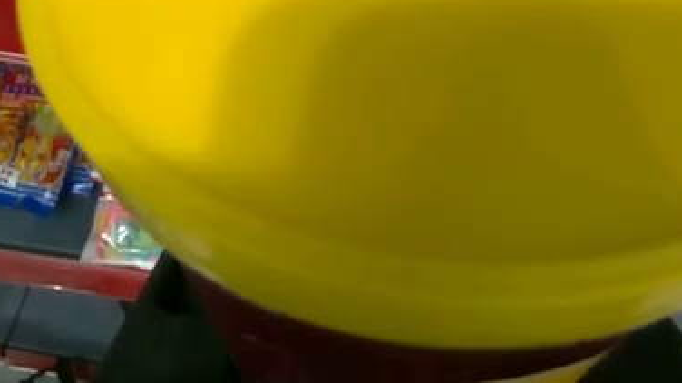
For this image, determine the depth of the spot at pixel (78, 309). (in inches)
Approx. 37.8 inches.

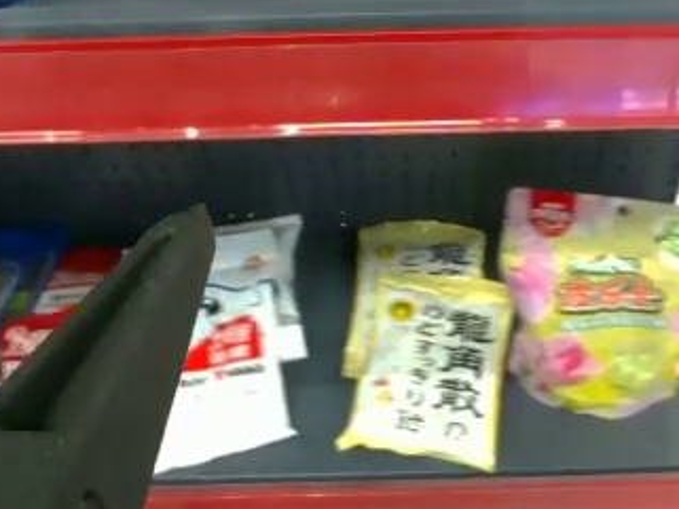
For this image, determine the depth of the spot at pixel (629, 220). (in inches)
Approx. 19.7 inches.

